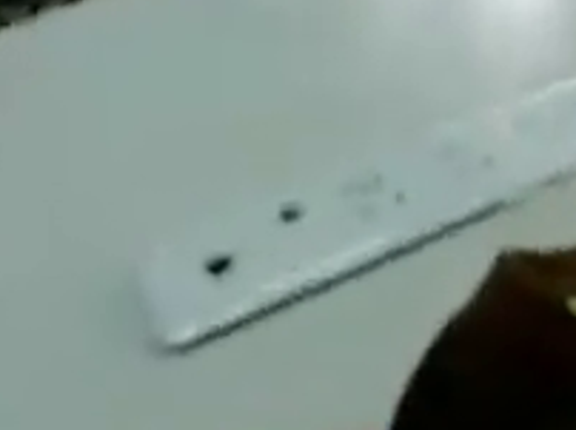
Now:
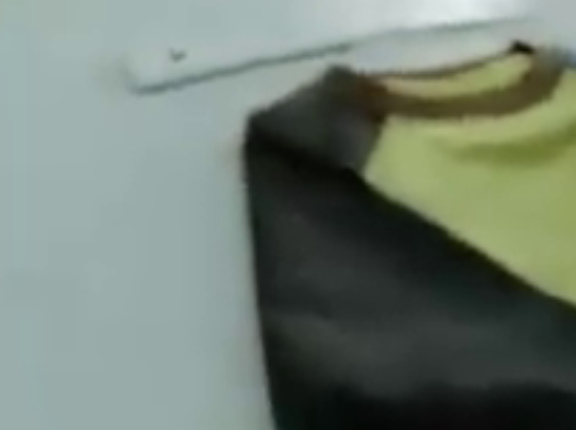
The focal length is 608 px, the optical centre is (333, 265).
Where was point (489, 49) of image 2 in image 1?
out of view
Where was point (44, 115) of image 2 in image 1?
[15, 401]
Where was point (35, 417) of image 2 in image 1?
out of view
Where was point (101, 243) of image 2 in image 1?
out of view
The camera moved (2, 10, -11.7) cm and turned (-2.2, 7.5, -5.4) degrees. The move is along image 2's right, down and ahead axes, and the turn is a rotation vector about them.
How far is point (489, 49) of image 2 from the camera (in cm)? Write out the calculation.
Same point in image 1: out of view, so can't triangulate
Depth: about 33.5 cm
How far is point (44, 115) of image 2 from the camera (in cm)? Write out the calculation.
Same point in image 1: (15, 401)
Lens distortion: too large to triangulate
Depth: about 27.1 cm
